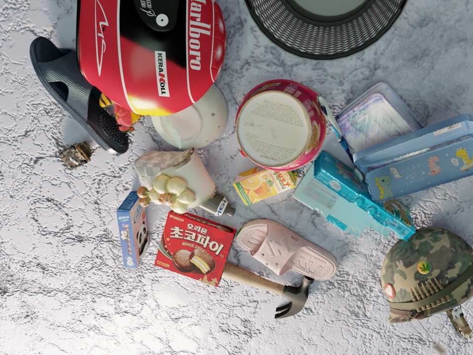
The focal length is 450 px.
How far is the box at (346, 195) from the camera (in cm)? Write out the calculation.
Edge pixels: (306, 172), (406, 240)
True span across the line of sight ≈ 24.1 cm
Span in the image = √((406 - 306)² + (240 - 172)²) = 121 px
Distance from the camera = focal length · true span / span in the image = 450 · 24.1 / 121 = 89.6 cm
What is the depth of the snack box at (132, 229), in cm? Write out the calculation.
Edge pixels: (128, 195), (138, 266)
True span across the line of sight ≈ 16.1 cm
Span in the image = √((138 - 128)² + (266 - 195)²) = 72 px
Distance from the camera = focal length · true span / span in the image = 450 · 16.1 / 72 = 100.6 cm
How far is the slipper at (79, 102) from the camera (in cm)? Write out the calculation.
Edge pixels: (38, 36), (113, 153)
True span across the line of sight ≈ 26.7 cm
Span in the image = √((113 - 38)² + (153 - 36)²) = 139 px
Distance from the camera = focal length · true span / span in the image = 450 · 26.7 / 139 = 86.4 cm
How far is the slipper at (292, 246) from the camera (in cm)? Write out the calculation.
Edge pixels: (242, 226), (329, 278)
True span across the line of sight ≈ 22.5 cm
Span in the image = √((329 - 242)² + (278 - 226)²) = 101 px
Distance from the camera = focal length · true span / span in the image = 450 · 22.5 / 101 = 100.2 cm
